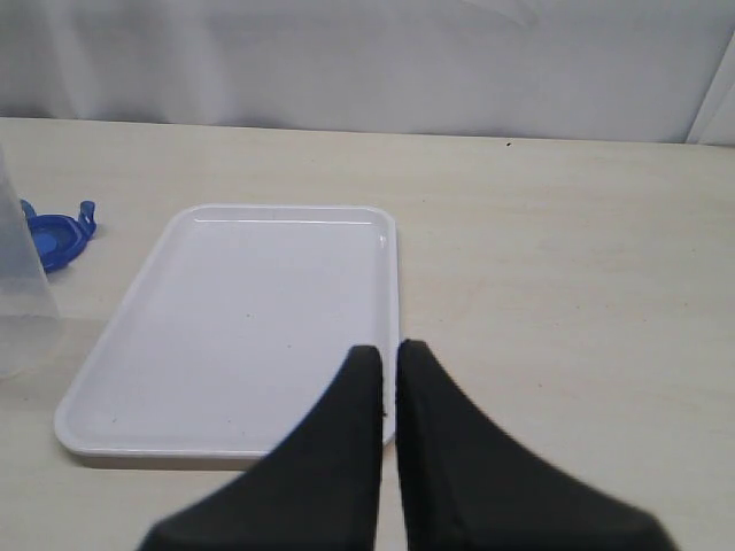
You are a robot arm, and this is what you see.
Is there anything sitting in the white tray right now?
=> No, the white tray is empty.
Of the surface at column 216, row 24 and the surface at column 368, row 241, which one is farther from the camera?
=> The surface at column 216, row 24
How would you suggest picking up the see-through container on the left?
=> Grip it gently around its sides and keep it upright, since squeezing too hard could deform it or make it slip.
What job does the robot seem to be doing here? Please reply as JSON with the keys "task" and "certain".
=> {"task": "possibly moving or sorting objects on a table", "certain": false}
